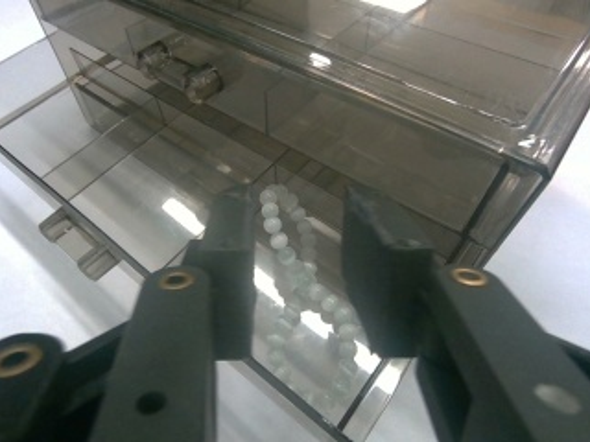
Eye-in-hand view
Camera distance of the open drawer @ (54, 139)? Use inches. 8.7 in
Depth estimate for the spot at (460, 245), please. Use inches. 4.1 in
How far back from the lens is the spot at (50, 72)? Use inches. 8.0 in
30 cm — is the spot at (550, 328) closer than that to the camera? Yep
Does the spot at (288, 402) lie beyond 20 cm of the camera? Nope
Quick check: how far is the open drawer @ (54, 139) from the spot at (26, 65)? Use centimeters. 4.4 cm
